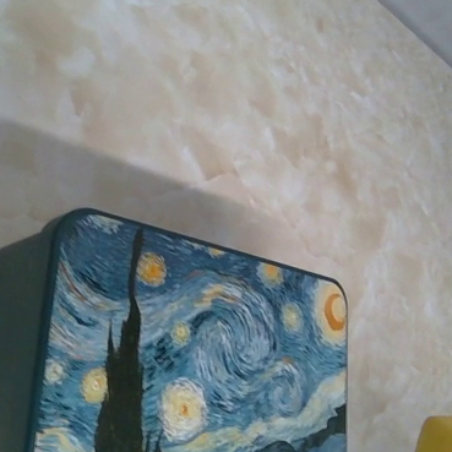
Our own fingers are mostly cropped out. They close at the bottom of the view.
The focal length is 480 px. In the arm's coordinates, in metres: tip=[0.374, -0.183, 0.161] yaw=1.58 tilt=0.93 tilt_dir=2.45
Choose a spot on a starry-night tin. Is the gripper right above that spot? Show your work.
Starry-night tin: pixel (158, 395)
Where the gripper would land: (18, 407)
Error right in the image ~ 0.051 m
Error up in the image ~ 0.003 m
Image right, in the arm's axes = (cos(yaw), sin(yaw)) = (cos(1.58), sin(1.58)) = (-0.009, 1.000)
Image up, in the arm's axes = (-sin(yaw), cos(yaw)) = (-1.000, -0.009)
Move = error right * image right + error up * image up = 0.051 * (-0.009, 1.000) + 0.003 * (-1.000, -0.009) = (-0.003, 0.051) m
Goal = tip + move = (0.374, -0.183) + (-0.003, 0.051) = (0.371, -0.132) m
Distance to move = sqrt((-0.003)**2 + 0.051**2) = 0.051 m
Lined up (within 0.02 m)? 0.051 >= 0.02, so no
